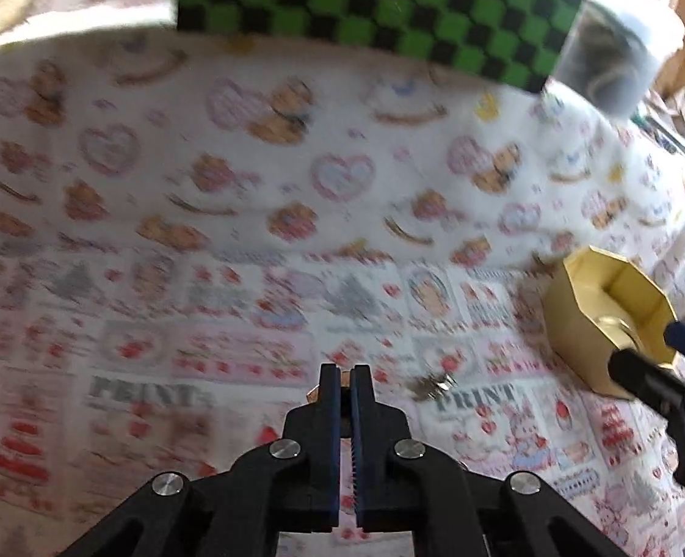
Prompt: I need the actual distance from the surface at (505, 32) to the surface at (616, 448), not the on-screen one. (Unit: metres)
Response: Around 0.252 m.

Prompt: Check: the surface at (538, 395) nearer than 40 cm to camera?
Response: Yep

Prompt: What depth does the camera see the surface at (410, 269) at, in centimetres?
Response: Maybe 25.3 cm.

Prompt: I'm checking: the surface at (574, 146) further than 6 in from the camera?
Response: Yep

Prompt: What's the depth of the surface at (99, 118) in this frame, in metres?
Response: Roughly 0.150 m from the viewpoint.

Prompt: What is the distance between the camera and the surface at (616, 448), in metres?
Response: Somewhere near 0.181 m.

